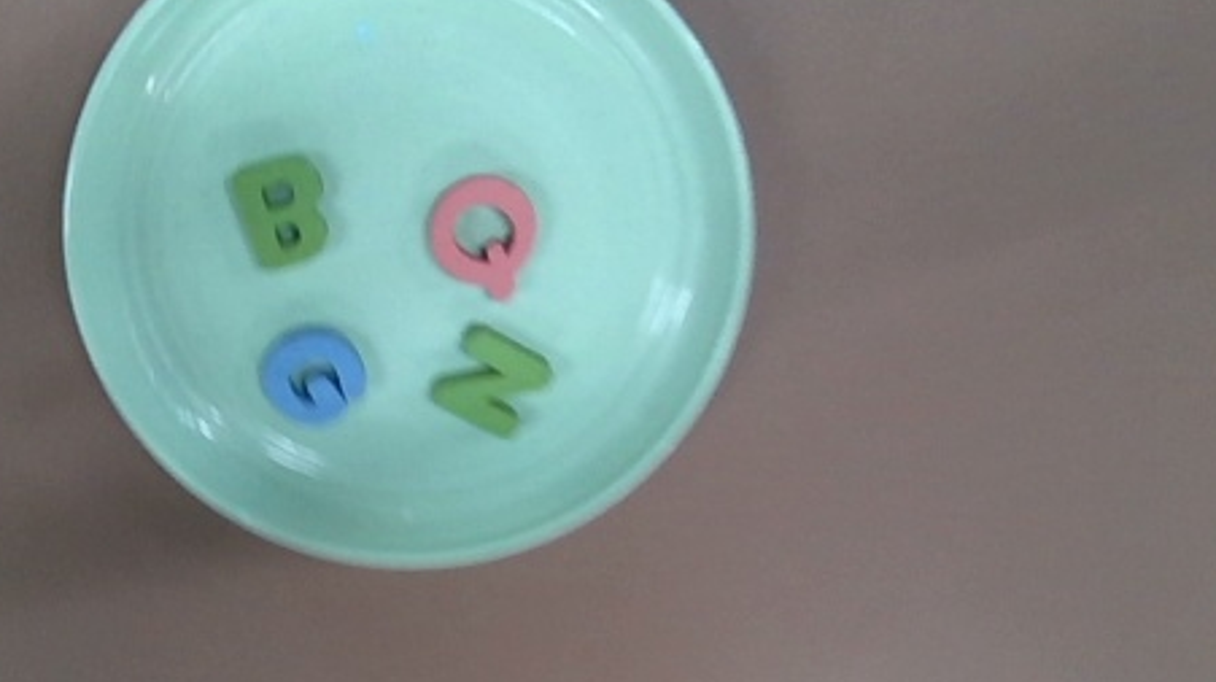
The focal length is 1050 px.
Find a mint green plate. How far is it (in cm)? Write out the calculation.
Location: (413, 39)
Edge pixels: (66, 226), (750, 226)
Size in pixels = 750 - 66 = 684 px
Real size ≈ 19.5 cm
Distance from the camera = focal length · real size / size in pixels = 1050 · 19.5 / 684 = 29.9 cm
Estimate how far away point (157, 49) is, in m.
0.28
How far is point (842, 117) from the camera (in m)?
0.32
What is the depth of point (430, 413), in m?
0.35
